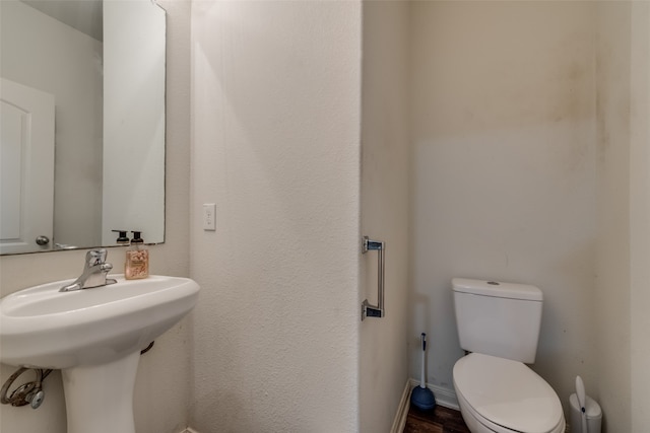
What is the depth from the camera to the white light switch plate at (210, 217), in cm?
105.5
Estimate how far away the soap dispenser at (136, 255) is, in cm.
88.8
